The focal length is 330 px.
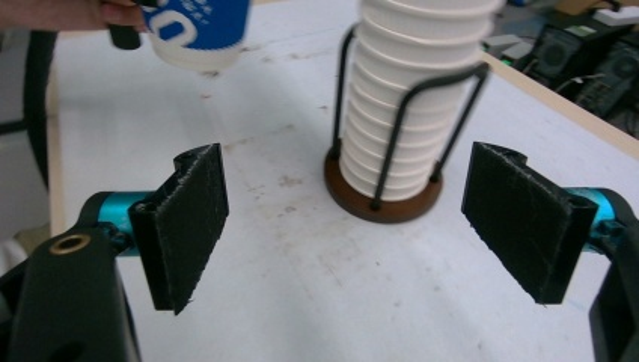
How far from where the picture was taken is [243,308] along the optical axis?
0.718ft

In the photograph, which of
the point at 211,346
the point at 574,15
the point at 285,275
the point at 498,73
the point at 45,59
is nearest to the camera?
the point at 211,346

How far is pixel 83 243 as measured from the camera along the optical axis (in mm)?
64

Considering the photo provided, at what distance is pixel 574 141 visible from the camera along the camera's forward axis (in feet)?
1.149

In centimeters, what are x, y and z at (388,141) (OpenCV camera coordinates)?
(4.7, -2.7, 22.3)

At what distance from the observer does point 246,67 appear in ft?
1.379

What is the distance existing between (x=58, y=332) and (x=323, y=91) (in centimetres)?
37.0

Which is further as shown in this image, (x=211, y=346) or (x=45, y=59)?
(x=45, y=59)

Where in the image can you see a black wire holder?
(391, 150)

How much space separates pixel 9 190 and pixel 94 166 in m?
1.077

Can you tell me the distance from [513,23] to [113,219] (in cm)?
268.2

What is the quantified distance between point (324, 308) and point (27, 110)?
36.7 cm

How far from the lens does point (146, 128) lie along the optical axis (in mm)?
335

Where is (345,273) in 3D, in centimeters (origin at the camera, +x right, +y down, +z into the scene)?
(1.9, 6.8, 23.8)

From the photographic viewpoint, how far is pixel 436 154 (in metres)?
0.250

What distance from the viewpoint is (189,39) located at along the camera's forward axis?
199mm

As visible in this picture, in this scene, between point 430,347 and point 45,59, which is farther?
point 45,59

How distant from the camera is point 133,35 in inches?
10.71
